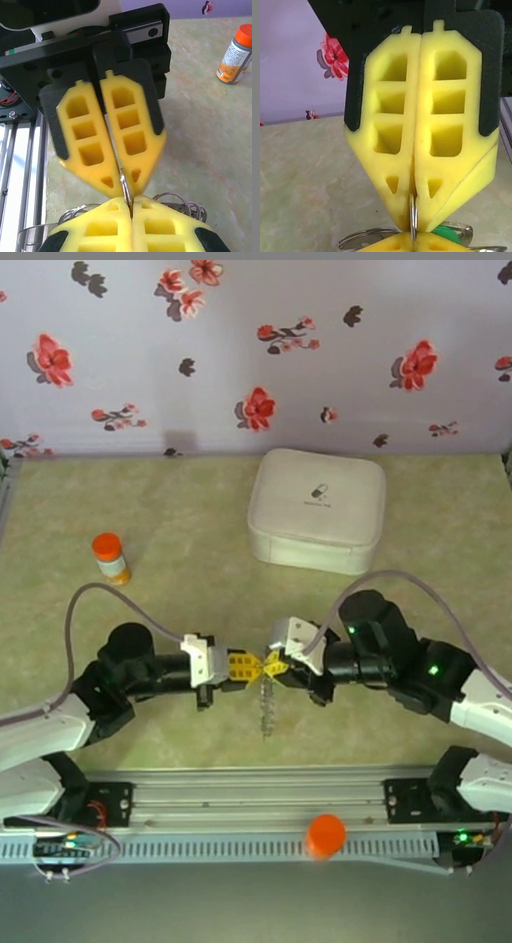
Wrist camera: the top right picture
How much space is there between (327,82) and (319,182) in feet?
1.110

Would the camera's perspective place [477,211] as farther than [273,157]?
No

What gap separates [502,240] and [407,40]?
11.10 inches

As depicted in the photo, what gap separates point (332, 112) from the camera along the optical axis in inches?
31.03

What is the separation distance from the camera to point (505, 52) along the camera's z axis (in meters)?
0.124

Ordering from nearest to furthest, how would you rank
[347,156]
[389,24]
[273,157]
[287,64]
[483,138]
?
1. [483,138]
2. [389,24]
3. [347,156]
4. [273,157]
5. [287,64]

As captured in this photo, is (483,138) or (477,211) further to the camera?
(477,211)

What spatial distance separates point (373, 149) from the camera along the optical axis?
0.312 ft

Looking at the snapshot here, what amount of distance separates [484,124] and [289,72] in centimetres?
73.7

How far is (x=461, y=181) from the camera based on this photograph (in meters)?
0.083

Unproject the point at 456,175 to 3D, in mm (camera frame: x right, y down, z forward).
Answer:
(21, 15, 83)

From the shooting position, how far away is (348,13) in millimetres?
121

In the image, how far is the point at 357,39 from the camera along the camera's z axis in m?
0.105

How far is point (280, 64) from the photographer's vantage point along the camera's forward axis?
0.745m

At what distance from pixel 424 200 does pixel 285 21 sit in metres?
0.707

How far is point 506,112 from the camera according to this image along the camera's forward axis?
21.48 inches

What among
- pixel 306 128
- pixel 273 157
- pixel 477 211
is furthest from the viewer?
pixel 306 128

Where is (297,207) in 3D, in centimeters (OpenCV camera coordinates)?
(-13.4, 12.5, 43.5)

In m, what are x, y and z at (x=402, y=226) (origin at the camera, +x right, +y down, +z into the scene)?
(0.005, 0.032, 0.088)

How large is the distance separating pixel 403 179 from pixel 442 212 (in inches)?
0.64

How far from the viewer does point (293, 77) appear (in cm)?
75.8

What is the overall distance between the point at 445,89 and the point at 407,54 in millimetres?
19

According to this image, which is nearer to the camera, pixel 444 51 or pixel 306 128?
pixel 444 51
